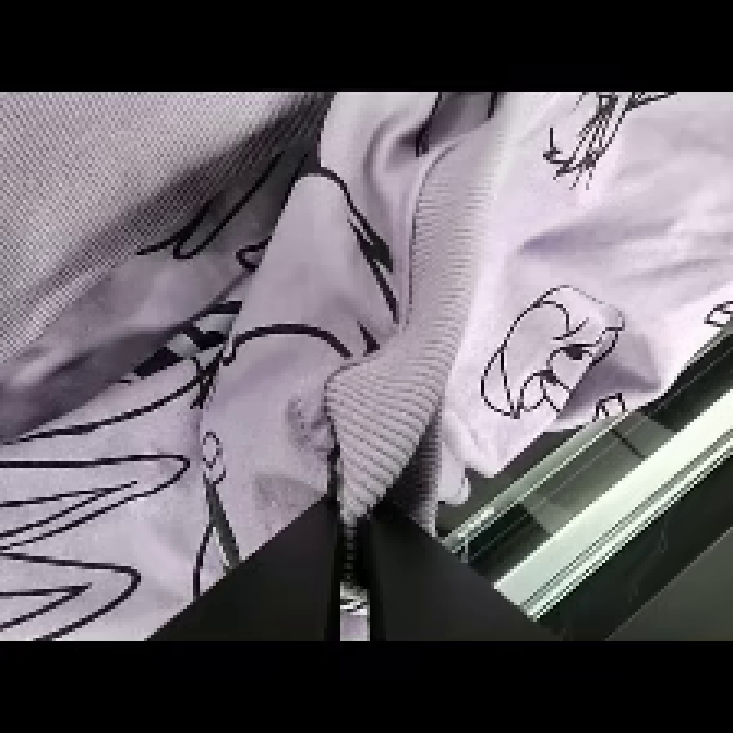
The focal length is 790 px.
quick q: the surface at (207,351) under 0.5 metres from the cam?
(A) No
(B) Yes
B
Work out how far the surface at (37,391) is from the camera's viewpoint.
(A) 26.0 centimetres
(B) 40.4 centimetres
A
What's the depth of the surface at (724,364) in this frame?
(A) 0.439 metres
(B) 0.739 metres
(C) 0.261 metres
A
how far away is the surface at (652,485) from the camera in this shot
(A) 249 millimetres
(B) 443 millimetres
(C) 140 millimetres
B
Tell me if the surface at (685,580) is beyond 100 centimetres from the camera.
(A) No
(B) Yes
A
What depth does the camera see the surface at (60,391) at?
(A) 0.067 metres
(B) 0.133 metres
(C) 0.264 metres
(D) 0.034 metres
C
